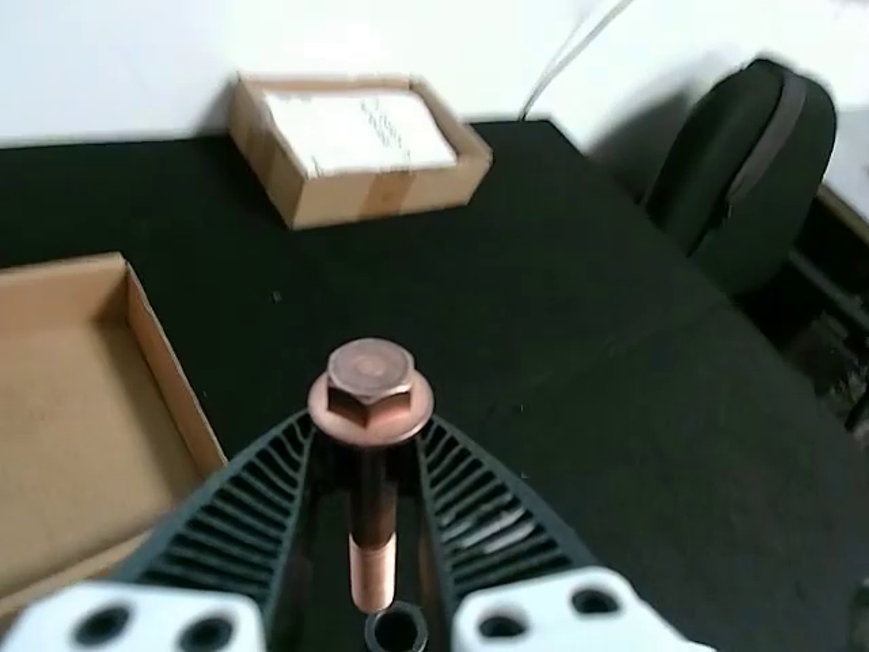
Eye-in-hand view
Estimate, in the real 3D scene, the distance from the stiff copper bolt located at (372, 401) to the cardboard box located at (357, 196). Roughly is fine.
About 35 centimetres apart.
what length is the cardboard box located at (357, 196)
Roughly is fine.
Looks like 20 centimetres.
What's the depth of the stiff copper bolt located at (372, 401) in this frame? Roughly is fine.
Close to 11 centimetres.
